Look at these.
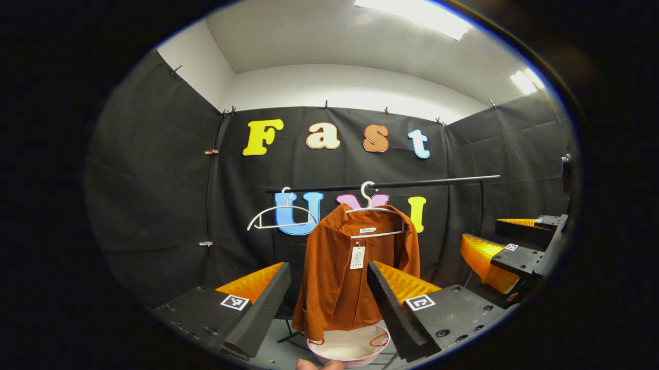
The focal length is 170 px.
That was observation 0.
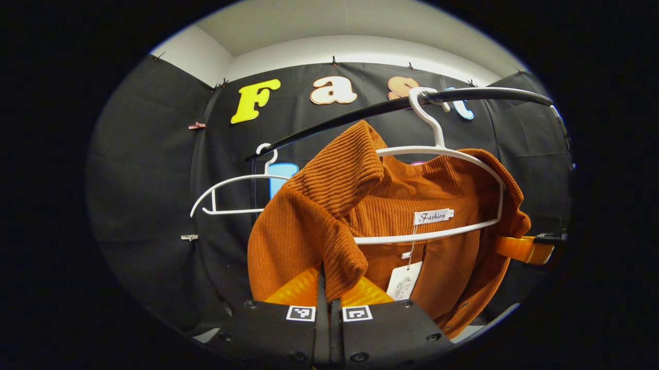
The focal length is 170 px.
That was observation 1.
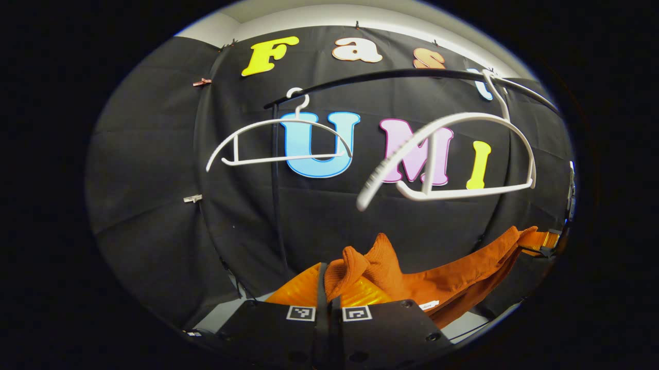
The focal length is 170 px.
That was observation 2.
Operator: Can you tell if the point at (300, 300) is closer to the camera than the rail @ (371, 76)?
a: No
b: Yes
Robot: b
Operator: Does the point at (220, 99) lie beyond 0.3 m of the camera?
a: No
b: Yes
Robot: b
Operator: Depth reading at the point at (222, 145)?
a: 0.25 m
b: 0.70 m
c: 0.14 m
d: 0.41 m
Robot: a
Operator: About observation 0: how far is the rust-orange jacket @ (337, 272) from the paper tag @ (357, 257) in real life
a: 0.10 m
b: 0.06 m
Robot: a
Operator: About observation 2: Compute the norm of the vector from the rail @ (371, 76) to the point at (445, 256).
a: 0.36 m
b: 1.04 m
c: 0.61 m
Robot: b
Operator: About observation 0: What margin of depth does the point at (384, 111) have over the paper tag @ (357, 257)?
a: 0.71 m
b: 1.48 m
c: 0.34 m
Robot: a
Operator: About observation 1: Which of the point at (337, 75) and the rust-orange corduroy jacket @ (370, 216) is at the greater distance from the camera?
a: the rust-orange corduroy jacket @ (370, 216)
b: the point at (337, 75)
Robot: b
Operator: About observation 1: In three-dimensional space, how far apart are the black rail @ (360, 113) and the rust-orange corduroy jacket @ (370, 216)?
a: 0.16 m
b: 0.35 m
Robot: a
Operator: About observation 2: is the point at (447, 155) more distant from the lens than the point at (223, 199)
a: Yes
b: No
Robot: b
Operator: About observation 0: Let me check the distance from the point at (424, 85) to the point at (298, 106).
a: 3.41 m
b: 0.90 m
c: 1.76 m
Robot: c
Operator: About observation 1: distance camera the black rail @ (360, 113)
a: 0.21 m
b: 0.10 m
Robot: a
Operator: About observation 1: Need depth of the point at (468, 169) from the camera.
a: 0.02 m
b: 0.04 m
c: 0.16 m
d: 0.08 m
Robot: c
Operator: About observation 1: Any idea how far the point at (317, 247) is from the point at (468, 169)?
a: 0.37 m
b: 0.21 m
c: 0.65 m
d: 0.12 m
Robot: b
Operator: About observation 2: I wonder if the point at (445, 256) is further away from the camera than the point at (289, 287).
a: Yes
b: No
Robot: a
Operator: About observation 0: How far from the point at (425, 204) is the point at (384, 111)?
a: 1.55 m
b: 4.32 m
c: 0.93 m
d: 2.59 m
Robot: c
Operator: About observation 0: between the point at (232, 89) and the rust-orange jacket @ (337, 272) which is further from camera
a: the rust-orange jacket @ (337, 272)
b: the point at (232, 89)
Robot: b
